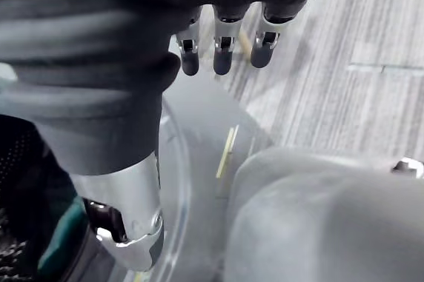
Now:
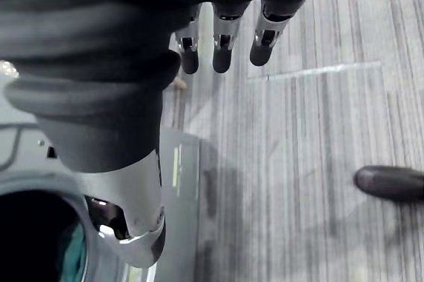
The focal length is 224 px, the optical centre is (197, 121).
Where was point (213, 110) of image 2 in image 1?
[285, 95]
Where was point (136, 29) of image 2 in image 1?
on the gripper
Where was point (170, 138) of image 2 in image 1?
[229, 113]
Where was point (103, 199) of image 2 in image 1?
on the gripper
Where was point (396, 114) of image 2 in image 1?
out of view
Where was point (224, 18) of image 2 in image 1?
on the gripper
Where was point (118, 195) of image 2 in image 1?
on the gripper
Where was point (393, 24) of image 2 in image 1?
out of view
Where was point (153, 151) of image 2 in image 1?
on the gripper
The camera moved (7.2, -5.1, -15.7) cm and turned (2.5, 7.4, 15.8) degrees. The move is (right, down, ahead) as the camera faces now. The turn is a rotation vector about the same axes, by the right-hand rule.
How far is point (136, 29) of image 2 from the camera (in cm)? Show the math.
Same point in image 1: it moves with the camera, so can't triangulate
Estimated depth ≈ 4.7 cm
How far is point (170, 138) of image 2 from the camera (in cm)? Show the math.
Same point in image 1: (229, 113)
Lens distortion: small
With the camera's turn undone = (229, 113) rotated by (-2.5, -7.4, -15.8) degrees = (198, 118)
Shift in x = 198 − 170 = 28 px
Pixels from centre = 198 − 197 = 1 px
Depth = (focal length × move right − pixels from centre × move ahead) / shift = (224 × 7.2 − 1 × (-15.7)) / 28 = (1612.8 − (-15.7)) / 28 = 1628.5 / 28 = 58.2 cm
